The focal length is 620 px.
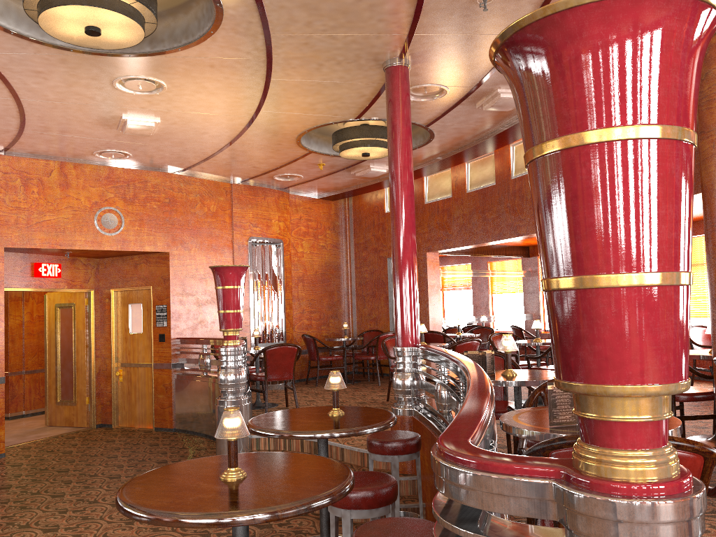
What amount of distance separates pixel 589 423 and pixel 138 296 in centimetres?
859

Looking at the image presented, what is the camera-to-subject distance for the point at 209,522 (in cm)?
186

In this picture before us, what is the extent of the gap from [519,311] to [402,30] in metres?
7.77

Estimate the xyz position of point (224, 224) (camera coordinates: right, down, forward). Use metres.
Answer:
(-2.00, -0.79, 9.31)

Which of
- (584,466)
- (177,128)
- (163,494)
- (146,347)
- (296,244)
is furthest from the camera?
(296,244)

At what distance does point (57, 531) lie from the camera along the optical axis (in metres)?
4.59

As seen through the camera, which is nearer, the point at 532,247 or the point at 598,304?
the point at 598,304

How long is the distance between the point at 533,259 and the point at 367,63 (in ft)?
24.2

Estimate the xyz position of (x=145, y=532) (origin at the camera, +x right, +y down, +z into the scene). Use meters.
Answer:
(-1.54, 1.86, 4.51)

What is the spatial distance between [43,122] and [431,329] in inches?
244

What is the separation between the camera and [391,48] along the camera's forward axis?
4883mm

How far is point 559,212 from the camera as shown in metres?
1.03

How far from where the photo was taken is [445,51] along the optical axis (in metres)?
4.97

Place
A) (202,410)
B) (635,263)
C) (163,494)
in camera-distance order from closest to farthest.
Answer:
(635,263) < (163,494) < (202,410)

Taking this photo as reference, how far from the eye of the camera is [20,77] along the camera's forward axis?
5208 mm

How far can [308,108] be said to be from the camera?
625 centimetres

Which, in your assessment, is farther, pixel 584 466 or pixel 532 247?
pixel 532 247

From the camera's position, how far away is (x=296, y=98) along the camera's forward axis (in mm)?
5937

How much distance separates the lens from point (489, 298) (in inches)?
434

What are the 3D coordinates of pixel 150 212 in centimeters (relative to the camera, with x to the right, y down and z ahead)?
(-281, -87, 841)

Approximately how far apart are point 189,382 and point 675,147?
7933 mm

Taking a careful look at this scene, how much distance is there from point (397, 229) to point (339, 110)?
195 centimetres

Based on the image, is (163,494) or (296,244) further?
(296,244)
